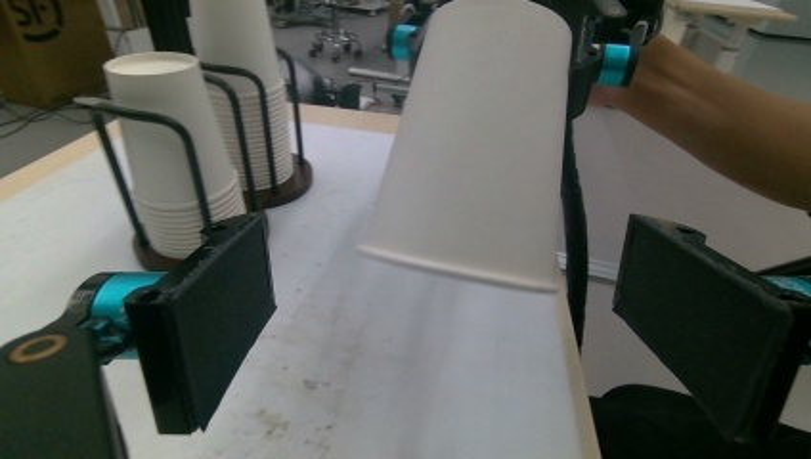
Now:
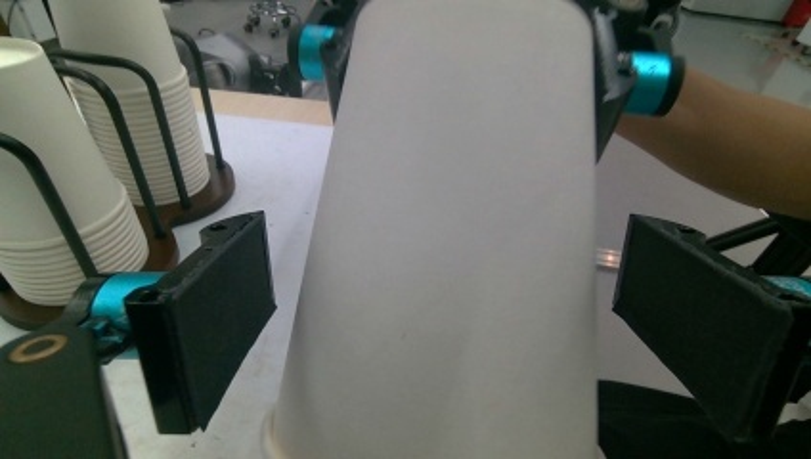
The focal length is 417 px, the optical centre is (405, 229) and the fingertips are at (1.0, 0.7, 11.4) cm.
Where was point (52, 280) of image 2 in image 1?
[185, 236]
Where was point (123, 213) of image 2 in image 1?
[233, 190]
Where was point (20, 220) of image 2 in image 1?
[170, 186]
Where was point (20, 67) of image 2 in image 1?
[180, 74]
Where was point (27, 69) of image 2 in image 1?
[185, 75]
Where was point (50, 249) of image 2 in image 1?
[187, 211]
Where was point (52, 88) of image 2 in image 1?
[199, 91]
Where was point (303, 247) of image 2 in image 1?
[363, 229]
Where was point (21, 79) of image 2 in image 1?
[180, 83]
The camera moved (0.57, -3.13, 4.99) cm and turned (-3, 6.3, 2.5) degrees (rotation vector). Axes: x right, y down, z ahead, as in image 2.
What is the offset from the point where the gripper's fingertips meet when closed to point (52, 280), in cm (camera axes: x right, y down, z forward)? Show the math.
In image 1: (185, 236)
Lens distortion: small
Corrected for the turn = (185, 236) rotated by (3, -6.3, -2.5) degrees = (123, 225)
Parallax in x = 123 - 52 = 71 px
Pixels from centre = 123 - 405 = -282 px
Depth = (focal length * move right - pixels from centre * move ahead) / parallax = (417 * 0.57 - (-282) * 4.99) / 71 = (237.69 - (-1407.18)) / 71 = 1644.87 / 71 = 23.2 cm
Right of the camera: about -19.9 cm
Down from the camera: about 2.8 cm
From the fingertips = (right, down, depth) - fingertips = (-19.9, 2.8, 23.2) - (1.0, 0.7, 11.4) = (-20.9, 2.1, 11.8) cm
Between the fingers? no
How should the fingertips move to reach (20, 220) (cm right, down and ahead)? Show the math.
In image 1: (170, 186)
Lens distortion: small
Corrected for the turn = (170, 186) rotated by (3, -6.3, -2.5) degrees = (101, 172)
Parallax in x = 101 - 20 = 81 px
Pixels from centre = 101 - 405 = -304 px
Depth = (focal length * move right - pixels from centre * move ahead) / parallax = (417 * 0.57 - (-304) * 4.99) / 81 = (237.69 - (-1516.96)) / 81 = 1754.65 / 81 = 21.7 cm
Right of the camera: about -20.3 cm
Down from the camera: about -0.5 cm
From the fingertips = (right, down, depth) - fingertips = (-20.3, -0.5, 21.7) - (1.0, 0.7, 11.4) = (-21.3, -1.2, 10.3) cm
Between the fingers? no
